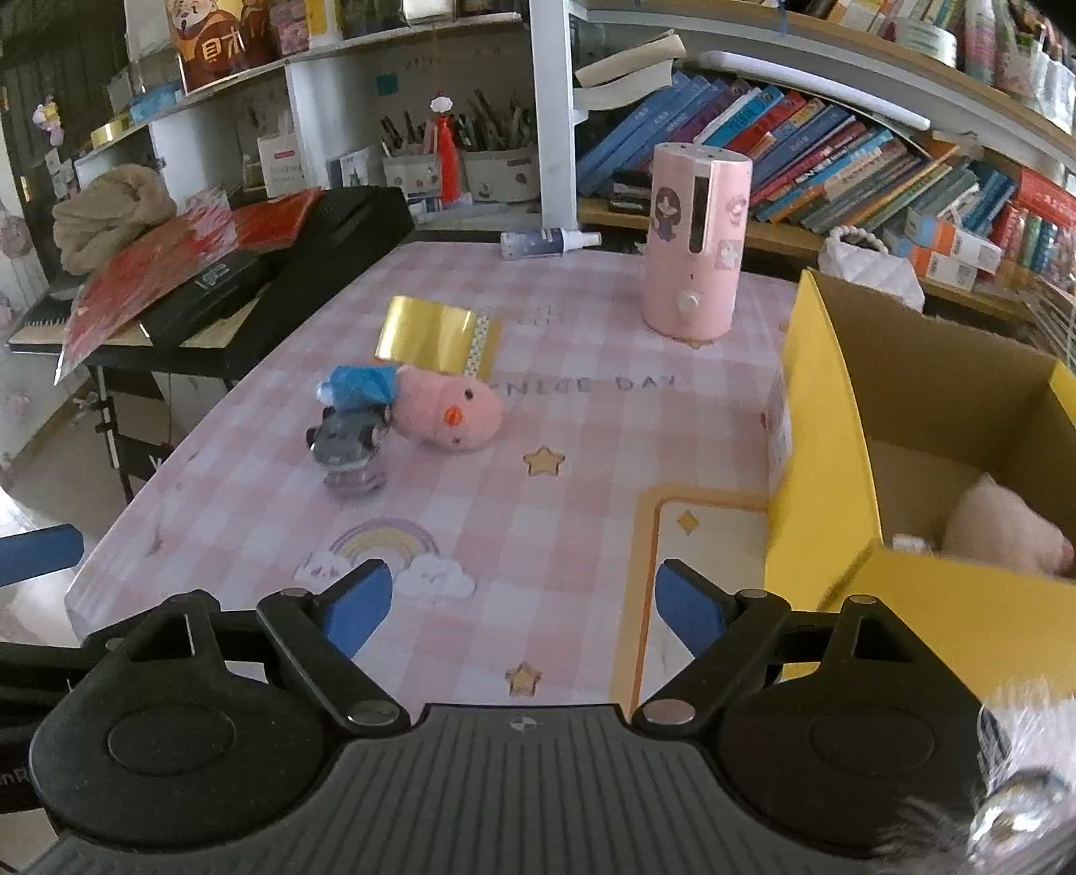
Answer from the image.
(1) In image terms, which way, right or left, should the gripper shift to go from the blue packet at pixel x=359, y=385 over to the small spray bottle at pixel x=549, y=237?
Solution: right
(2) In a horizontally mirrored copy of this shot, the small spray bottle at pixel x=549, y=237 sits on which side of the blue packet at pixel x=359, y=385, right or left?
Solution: left
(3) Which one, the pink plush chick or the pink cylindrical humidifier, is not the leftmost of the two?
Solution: the pink cylindrical humidifier
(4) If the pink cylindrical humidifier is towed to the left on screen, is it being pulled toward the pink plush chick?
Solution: yes
